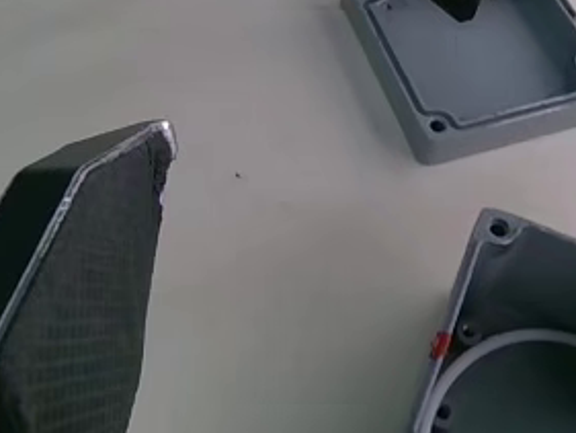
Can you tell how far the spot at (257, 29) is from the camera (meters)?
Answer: 0.272m
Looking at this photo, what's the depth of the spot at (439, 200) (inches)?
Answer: 9.4in
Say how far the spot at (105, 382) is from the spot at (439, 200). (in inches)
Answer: 6.7in
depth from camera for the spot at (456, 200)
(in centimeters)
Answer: 23.9cm
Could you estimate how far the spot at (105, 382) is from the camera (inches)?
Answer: 3.3in
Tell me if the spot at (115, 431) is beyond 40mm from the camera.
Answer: yep
